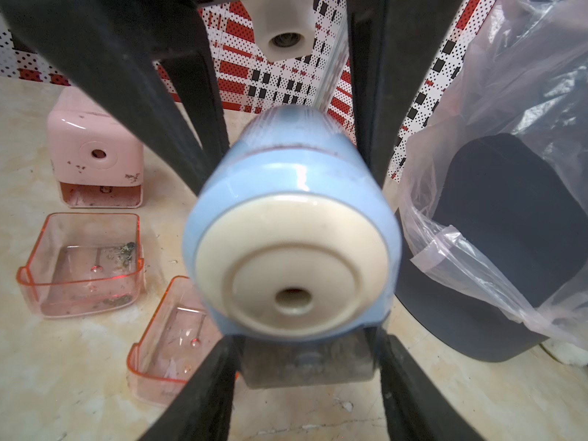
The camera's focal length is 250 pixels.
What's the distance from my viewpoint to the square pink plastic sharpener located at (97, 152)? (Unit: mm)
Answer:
191 mm
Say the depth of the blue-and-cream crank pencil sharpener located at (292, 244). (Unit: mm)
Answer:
52 mm
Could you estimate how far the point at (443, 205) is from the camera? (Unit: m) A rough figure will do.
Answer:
0.19 m
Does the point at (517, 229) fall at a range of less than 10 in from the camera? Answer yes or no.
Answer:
Yes
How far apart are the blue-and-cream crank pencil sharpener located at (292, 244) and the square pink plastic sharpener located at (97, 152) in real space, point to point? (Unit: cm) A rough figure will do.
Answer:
21 cm
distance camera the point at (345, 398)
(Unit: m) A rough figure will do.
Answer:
0.18 m
